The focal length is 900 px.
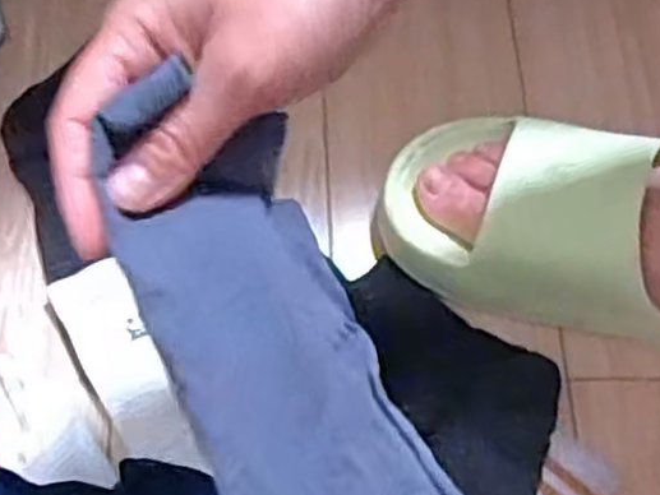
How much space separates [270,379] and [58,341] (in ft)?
0.77

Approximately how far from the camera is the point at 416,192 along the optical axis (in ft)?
1.70

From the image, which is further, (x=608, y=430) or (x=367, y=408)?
(x=608, y=430)

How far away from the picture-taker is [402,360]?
49.4cm

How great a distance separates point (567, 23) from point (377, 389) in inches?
14.35

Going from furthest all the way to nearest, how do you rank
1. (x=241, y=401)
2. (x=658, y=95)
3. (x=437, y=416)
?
1. (x=658, y=95)
2. (x=437, y=416)
3. (x=241, y=401)

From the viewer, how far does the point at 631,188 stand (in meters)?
0.48

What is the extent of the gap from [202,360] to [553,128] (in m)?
0.30

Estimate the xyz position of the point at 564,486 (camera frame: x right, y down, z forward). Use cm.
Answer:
(11.8, 12.3, 48.2)

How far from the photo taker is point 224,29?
288mm

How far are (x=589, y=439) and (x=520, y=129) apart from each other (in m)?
0.17

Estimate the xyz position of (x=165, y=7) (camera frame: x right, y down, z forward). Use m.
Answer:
(-0.054, -0.079, 0.293)

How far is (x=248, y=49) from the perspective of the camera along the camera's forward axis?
286mm

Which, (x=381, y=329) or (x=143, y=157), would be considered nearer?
(x=143, y=157)

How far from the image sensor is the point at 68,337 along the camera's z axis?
1.596 ft

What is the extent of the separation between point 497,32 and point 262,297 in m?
0.35

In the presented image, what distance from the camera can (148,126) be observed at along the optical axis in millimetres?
292

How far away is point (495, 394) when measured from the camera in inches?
19.26

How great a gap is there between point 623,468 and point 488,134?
0.638 ft

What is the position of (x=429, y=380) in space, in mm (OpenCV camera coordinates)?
(51, 71, 490)

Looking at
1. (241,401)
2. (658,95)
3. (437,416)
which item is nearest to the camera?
(241,401)

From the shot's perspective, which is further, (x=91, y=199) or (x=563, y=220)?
(x=563, y=220)

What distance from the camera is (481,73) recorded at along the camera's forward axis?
1.959ft
